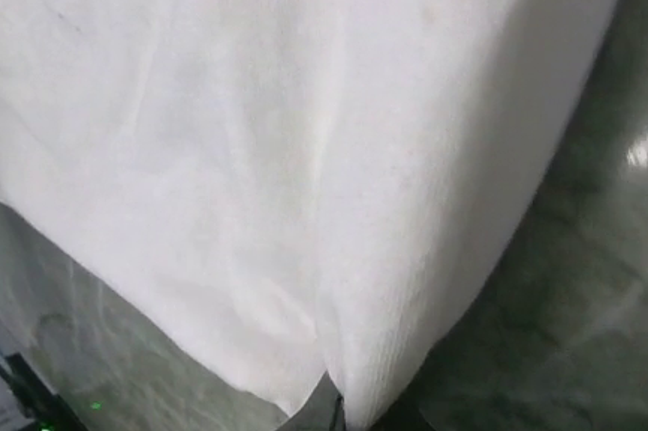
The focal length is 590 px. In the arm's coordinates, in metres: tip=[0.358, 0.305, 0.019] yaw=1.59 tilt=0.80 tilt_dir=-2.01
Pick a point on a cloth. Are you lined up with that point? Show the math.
Cloth: at (292, 144)
Spot straight below the gripper: (369, 371)
Gap right in the picture ≈ -0.021 m
Gap up in the picture ≈ 0.054 m
Picture right, in the arm's axes = (cos(yaw), sin(yaw)) = (cos(1.59), sin(1.59)) = (-0.019, 1.000)
Picture up, in the arm's axes = (-sin(yaw), cos(yaw)) = (-1.000, -0.019)
Move = gap right × picture right + gap up × picture up = -0.021 × (-0.019, 1.000) + 0.054 × (-1.000, -0.019) = (-0.054, -0.022) m
New position = tip + move = (0.358, 0.305) + (-0.054, -0.022) = (0.304, 0.283) m
Length of the move = √((-0.054)² + (-0.022)²) = 0.058 m
Lined up (within 0.02 m)? 0.058 ≥ 0.02, so no
